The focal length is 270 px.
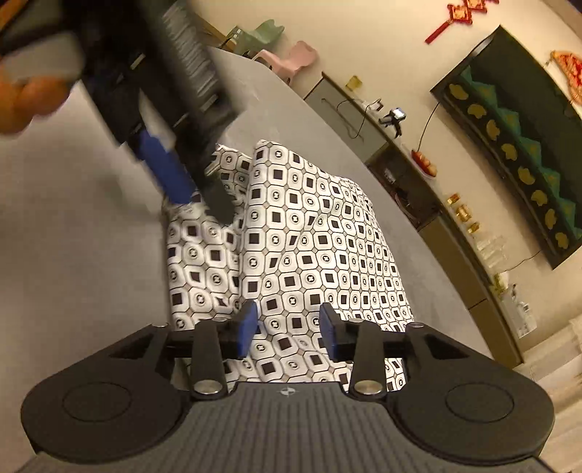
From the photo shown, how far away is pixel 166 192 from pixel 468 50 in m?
2.068

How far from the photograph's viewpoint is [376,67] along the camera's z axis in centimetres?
157.5

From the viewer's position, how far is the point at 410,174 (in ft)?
5.073

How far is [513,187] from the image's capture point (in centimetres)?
122.5

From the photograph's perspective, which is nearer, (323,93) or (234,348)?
(234,348)

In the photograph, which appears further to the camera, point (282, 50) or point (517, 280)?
point (282, 50)

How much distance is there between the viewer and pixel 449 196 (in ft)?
5.144

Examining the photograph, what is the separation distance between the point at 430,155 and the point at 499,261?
81.9cm

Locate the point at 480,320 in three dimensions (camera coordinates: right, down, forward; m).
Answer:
(1.122, 0.440, 1.287)

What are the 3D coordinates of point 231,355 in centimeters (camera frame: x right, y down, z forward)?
(-2.0, 3.7, 8.6)

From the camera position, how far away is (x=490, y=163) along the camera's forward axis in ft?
4.259

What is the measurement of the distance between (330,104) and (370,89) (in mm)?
414

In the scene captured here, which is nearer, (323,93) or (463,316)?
(463,316)

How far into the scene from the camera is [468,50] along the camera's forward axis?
3.843ft

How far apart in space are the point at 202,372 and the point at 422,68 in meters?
2.043

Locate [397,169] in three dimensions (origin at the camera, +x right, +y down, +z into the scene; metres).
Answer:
(0.672, -0.485, 1.584)

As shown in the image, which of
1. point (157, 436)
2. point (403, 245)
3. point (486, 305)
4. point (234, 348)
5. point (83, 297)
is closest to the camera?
point (157, 436)

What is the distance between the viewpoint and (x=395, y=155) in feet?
5.075

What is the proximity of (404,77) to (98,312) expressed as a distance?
6.651ft

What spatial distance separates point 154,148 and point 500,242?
182.5 centimetres

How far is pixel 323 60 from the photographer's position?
1.752 metres

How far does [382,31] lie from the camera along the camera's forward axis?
1.445 meters

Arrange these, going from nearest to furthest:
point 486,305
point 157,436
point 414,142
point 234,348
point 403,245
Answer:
point 157,436
point 234,348
point 403,245
point 486,305
point 414,142
